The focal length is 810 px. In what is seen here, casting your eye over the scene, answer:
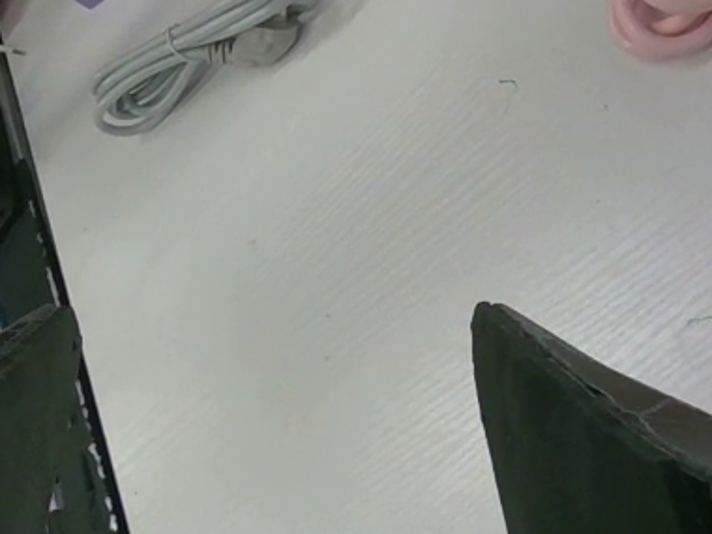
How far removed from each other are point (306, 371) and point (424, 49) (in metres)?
0.17

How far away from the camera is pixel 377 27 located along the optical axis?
42.2cm

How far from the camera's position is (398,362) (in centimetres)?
36.6

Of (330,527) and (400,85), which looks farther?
(400,85)

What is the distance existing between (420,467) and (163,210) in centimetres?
23.9

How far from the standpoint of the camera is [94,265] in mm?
526

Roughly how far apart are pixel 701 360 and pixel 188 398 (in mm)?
261

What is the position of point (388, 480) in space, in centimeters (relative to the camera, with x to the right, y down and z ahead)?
(1.3, 9.1, 35.5)

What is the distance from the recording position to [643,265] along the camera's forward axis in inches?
12.29

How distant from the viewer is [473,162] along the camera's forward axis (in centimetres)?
36.7

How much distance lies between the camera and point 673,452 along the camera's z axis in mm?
84

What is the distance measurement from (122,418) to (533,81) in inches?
11.65

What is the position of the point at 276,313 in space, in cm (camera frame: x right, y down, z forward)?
(-4.2, 2.4, 41.7)

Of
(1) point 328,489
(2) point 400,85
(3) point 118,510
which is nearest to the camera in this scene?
(1) point 328,489

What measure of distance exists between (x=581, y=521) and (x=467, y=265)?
26.0 cm

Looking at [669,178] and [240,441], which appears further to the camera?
[240,441]

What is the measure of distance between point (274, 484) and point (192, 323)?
0.360 feet

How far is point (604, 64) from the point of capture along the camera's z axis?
34.1cm

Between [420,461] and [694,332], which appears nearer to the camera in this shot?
[694,332]

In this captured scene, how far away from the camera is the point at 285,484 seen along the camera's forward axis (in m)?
0.39

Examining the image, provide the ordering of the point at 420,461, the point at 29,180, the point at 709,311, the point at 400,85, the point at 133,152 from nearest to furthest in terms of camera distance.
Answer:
the point at 709,311 < the point at 420,461 < the point at 400,85 < the point at 133,152 < the point at 29,180

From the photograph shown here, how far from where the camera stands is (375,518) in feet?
1.16

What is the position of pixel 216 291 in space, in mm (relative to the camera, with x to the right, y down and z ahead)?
(-79, 13, 447)
